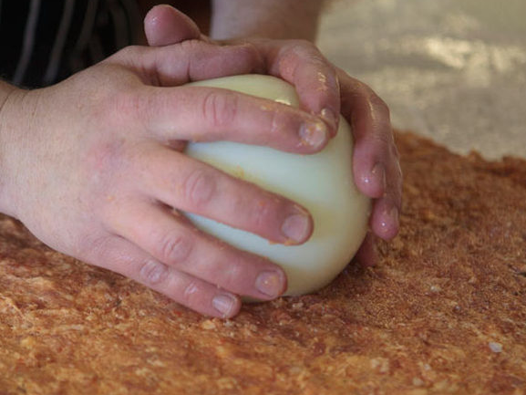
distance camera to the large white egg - 69.4 cm.
